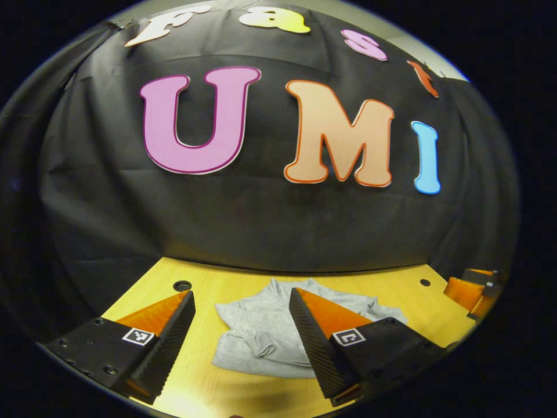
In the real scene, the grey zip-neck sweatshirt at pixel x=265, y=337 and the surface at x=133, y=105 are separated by 71.1 cm, point to point.
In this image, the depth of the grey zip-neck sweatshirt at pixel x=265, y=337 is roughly 28.7 cm.
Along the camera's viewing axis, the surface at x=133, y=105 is 30.6 cm out.
